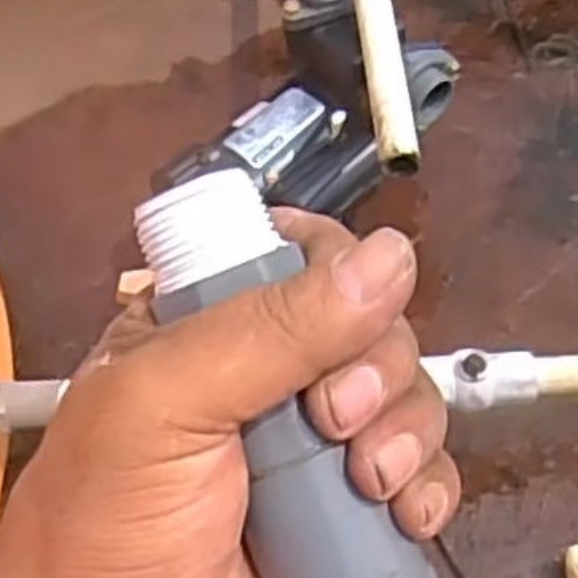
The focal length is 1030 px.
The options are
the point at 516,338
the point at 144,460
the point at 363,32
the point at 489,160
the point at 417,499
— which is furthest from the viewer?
the point at 489,160

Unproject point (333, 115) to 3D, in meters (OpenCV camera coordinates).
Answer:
(0.036, -0.142, 0.829)

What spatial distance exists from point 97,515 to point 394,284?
0.080 metres

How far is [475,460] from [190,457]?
0.610 meters

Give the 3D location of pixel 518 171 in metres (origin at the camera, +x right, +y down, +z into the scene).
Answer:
(0.210, -0.108, 0.930)

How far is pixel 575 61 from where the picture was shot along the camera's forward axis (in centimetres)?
98.8

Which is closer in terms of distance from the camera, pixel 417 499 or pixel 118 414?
pixel 118 414

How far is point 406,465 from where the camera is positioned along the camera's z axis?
0.248m

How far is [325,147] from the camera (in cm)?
82.3

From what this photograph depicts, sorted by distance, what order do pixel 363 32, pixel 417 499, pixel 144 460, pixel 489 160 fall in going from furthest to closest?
pixel 489 160 > pixel 363 32 > pixel 417 499 > pixel 144 460

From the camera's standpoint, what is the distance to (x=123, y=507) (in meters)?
0.221

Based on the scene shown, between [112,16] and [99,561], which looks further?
[112,16]

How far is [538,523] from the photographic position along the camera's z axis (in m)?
0.774

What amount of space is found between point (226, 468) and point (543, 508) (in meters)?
0.595

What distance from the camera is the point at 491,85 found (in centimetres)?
99.9

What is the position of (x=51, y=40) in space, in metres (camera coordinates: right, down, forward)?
(-0.247, -0.259, 1.064)

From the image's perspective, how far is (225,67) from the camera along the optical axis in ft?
3.390

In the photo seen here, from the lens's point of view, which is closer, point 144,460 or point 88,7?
point 144,460

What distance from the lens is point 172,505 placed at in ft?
0.728

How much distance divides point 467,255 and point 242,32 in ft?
1.176

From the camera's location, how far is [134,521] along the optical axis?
221 mm

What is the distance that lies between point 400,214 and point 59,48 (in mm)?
408
